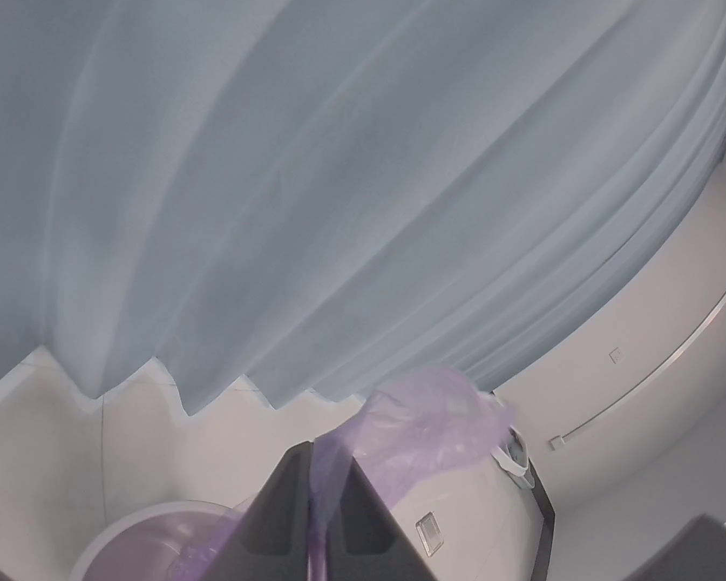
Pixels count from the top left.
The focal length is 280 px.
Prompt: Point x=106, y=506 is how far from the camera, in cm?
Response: Around 23.0cm.

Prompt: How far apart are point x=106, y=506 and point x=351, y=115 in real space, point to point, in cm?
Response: Approximately 62.1cm.

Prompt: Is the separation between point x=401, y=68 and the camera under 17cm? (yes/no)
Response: No.

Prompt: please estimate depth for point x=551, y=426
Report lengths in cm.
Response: It's about 165.4cm away.

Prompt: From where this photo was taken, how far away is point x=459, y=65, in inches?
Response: The camera is 9.0in from point x=459, y=65.

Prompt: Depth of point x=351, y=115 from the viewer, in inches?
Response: It's about 10.7in away.

